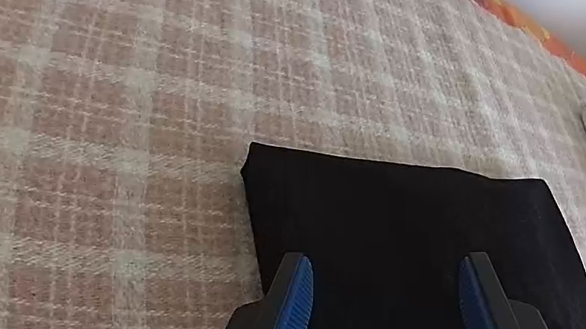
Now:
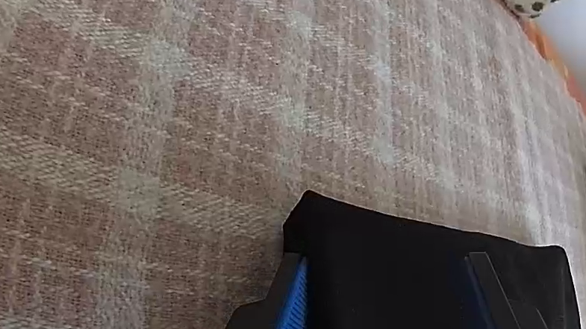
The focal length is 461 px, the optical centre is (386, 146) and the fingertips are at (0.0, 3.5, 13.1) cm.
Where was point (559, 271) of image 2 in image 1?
[533, 197]
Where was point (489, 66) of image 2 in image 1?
[438, 40]
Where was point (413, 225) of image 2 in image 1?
[364, 164]
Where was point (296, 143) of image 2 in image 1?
[249, 119]
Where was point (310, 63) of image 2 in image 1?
[254, 64]
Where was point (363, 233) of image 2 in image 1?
[314, 174]
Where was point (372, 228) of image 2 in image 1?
[323, 170]
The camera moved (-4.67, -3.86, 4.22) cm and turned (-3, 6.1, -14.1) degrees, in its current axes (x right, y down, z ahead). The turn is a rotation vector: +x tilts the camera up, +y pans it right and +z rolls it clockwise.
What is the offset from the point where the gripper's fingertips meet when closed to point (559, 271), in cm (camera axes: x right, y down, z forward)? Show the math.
In image 1: (533, 197)
Lens distortion: too large to triangulate
Estimated depth ≈ 25.5 cm
Right of the camera ≈ 10.4 cm
Down from the camera ≈ 7.5 cm
Offset = (right, down, depth) - fingertips = (10.4, 7.5, 25.5) - (0.0, 3.5, 13.1) = (10.4, 4.0, 12.4) cm
Is that point where the fingertips would close? no
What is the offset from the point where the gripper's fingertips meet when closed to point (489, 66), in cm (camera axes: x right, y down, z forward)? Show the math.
In image 1: (438, 40)
Lens distortion: small
With the camera's turn undone = (438, 40) rotated by (3, -6.1, 14.1) degrees = (417, 26)
Disparity in x = 417 - 489 = -72 px
Pixels from centre = 417 - 386 = 31 px
Depth = (focal length × move right - pixels from centre × move ahead) / disparity = (461 × (-4.67) - 31 × 4.22) / (-72) = (-2152.87 - 130.82) / (-72) = -2283.69 / (-72) = 31.7 cm
Right of the camera ≈ 7.3 cm
Down from the camera ≈ -5.7 cm
Offset = (right, down, depth) - fingertips = (7.3, -5.7, 31.7) - (0.0, 3.5, 13.1) = (7.3, -9.2, 18.6) cm
Is that point where the fingertips would close? no
